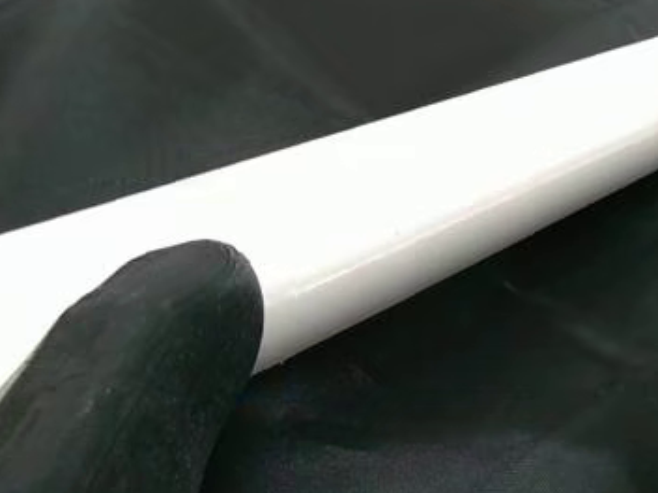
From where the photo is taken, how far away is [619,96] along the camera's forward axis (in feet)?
0.509

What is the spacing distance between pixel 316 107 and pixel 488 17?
0.081 metres

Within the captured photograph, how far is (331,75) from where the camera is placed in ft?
0.669

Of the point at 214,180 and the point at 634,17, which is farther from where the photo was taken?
the point at 634,17

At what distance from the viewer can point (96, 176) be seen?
16.8cm

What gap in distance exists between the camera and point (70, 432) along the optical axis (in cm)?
6.4

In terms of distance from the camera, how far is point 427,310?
14.0 cm

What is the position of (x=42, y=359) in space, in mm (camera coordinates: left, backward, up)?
(25, -72, -10)

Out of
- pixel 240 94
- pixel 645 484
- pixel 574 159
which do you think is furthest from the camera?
pixel 240 94

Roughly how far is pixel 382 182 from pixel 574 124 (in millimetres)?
46

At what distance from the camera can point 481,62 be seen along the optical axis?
0.689 ft

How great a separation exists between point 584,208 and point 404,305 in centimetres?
5.0

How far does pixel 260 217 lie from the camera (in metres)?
0.125

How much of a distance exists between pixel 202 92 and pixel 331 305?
96mm

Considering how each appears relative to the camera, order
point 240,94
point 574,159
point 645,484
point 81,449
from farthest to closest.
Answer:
point 240,94
point 574,159
point 645,484
point 81,449

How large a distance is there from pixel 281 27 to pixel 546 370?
0.468ft

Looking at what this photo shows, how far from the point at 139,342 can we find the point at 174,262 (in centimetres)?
1.7

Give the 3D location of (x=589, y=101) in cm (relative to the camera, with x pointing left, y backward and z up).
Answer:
(-5.5, -15.3, 3.0)

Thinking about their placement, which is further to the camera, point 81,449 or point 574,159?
point 574,159

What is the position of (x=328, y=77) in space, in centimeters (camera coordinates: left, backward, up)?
(0.0, -20.3, 4.5)

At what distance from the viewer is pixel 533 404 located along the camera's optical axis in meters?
0.125

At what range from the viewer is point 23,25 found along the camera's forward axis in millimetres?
230

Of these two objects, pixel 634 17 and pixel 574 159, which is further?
pixel 634 17
